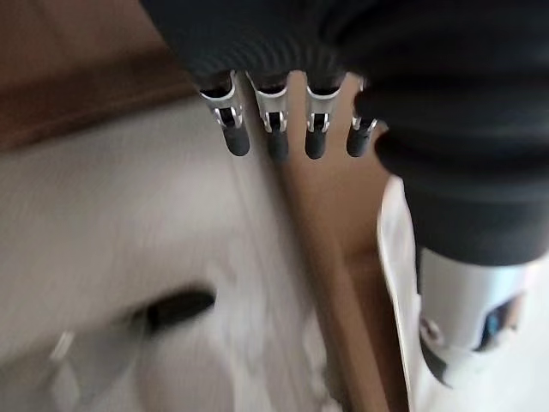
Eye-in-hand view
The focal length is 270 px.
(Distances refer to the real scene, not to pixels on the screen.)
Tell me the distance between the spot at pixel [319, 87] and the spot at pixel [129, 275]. About 57.8 cm apart.
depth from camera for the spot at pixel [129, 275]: Depth: 57.3 cm.
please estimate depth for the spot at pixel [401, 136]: The depth is 6.1 cm.
